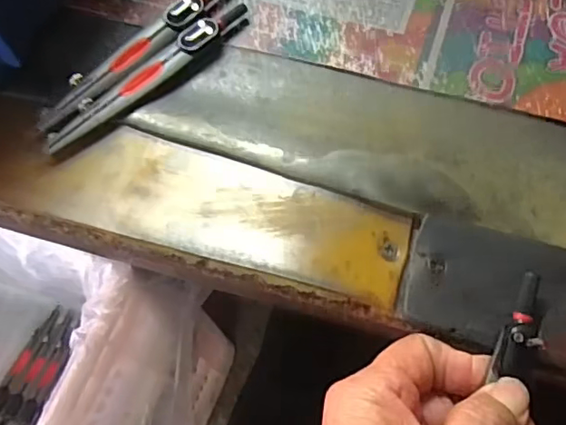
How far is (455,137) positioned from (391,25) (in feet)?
0.251

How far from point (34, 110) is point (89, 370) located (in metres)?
0.169

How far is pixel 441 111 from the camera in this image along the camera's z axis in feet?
0.900

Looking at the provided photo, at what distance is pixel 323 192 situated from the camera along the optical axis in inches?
10.24

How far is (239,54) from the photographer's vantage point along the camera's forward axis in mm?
300

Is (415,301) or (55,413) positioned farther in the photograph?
(55,413)

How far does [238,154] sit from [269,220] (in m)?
0.037

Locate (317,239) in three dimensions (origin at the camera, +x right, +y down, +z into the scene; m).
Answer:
(0.016, 0.012, 0.250)

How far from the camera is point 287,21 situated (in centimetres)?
30.6

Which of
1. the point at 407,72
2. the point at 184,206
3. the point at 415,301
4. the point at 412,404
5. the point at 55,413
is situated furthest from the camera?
the point at 55,413

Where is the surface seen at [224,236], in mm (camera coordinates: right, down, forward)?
(-26, 11, 251)

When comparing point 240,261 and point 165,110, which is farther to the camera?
point 165,110

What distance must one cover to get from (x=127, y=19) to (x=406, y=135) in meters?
0.164

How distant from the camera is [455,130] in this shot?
27.0 cm

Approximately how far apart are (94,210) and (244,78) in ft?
0.329

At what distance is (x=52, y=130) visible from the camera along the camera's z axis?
0.911 feet

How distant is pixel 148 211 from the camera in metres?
0.260

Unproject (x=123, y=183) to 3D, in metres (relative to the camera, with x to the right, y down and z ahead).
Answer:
(-0.074, -0.014, 0.267)

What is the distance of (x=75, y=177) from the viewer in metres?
0.270

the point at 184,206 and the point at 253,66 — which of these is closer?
the point at 184,206

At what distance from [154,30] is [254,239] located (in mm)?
131

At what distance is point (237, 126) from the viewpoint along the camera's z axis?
277 millimetres

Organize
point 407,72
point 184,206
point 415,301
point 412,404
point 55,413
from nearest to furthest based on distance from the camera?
point 412,404, point 415,301, point 184,206, point 407,72, point 55,413
